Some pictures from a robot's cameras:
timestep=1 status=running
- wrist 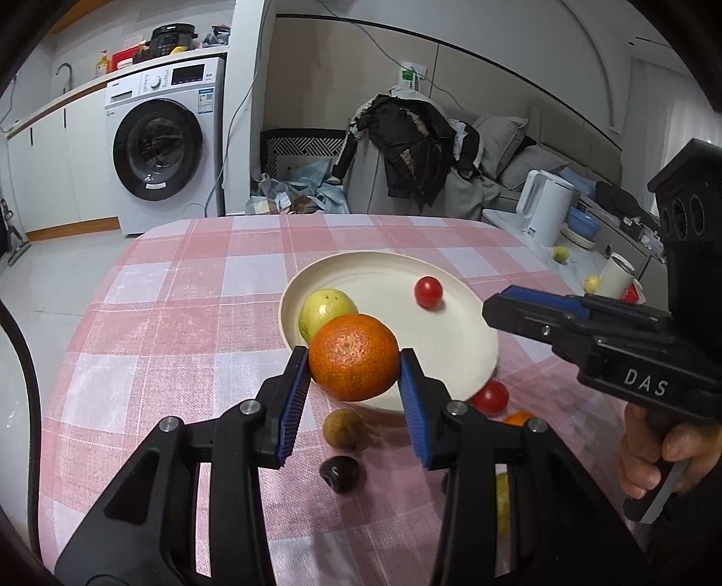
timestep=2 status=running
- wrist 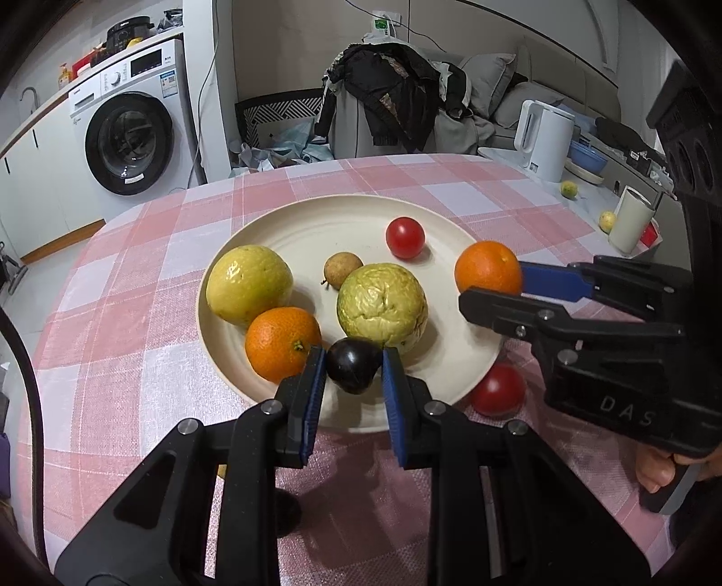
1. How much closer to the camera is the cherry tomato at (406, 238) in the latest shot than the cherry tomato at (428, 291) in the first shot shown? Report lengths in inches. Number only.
3.4
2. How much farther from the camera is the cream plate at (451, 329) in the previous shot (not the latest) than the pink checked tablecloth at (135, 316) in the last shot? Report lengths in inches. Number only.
4.2
